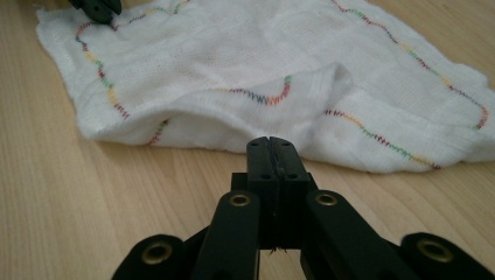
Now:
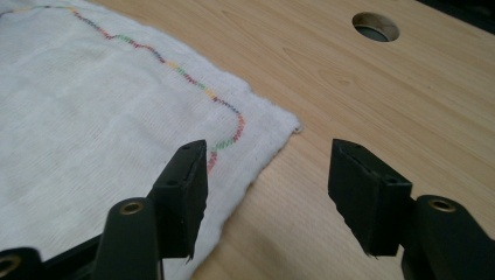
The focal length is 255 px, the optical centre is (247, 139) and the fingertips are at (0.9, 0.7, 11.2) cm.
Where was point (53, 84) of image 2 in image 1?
[305, 42]
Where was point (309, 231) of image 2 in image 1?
out of view
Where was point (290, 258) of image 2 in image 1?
out of view
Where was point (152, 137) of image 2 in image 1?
[398, 107]
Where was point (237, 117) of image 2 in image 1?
[480, 108]
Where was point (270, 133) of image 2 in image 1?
out of view
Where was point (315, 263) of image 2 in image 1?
out of view
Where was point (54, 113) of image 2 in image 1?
[310, 67]
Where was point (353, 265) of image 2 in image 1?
out of view
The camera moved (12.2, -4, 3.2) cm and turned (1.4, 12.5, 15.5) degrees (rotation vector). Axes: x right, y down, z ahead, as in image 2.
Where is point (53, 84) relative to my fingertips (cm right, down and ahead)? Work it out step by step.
In image 1: (305, 42)
Lens distortion: small
Without the rotation = (305, 42) rotated by (-1.4, -12.5, -15.5) degrees = (222, 46)
Disparity in x = 222 - 53 = 169 px
Pixels from centre = 222 - 247 = -25 px
Depth = (focal length * move right - pixels from centre * move ahead) / disparity = (255 * 12.2 - (-25) * 3.2) / 169 = (3111 - (-80)) / 169 = 3191 / 169 = 18.9 cm
Right of the camera ~ -14.6 cm
Down from the camera ~ -4.1 cm
From the fingertips = (right, down, depth) - fingertips = (-14.6, -4.1, 18.9) - (0.9, 0.7, 11.2) = (-15.5, -4.8, 7.7) cm
Is that point where the fingertips would close? no
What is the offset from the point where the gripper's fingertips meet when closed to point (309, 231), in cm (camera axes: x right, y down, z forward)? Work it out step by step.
In image 1: out of view, so can't triangulate
Depth by eye ~ 14.8 cm
Right of the camera = (x - centre x) * depth / focal length = (309 - 247) * 14.8 / 255 = 3.6 cm
Down from the camera = (y - centre y) * depth / focal length = (231 - 139) * 14.8 / 255 = 5.3 cm
From the fingertips = (right, down, depth) - fingertips = (3.6, 5.3, 14.8) - (0.9, 0.7, 11.2) = (2.7, 4.6, 3.6) cm
Is that point where the fingertips would close? no
